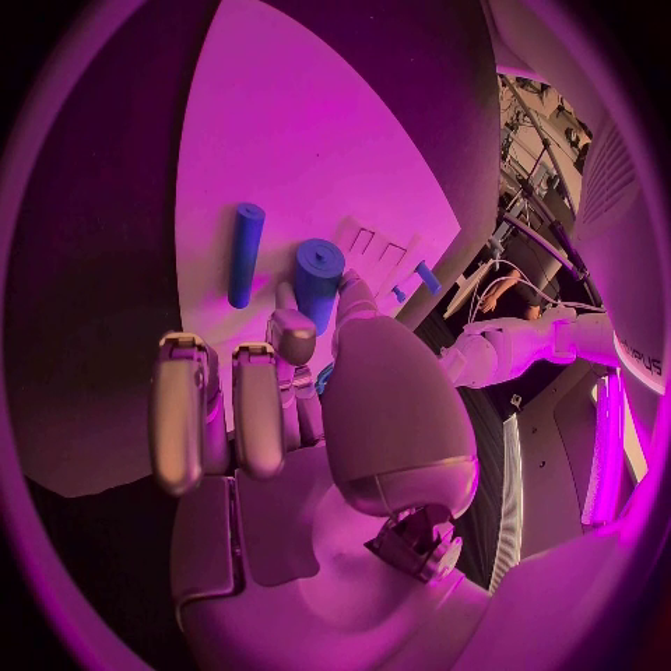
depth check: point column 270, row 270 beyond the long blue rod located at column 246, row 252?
Yes.

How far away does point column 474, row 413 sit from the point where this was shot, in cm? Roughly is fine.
172 centimeters.

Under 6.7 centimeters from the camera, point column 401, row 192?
No.

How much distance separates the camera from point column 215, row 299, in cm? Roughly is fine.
11 centimeters.

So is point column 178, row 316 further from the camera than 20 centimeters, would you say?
No.

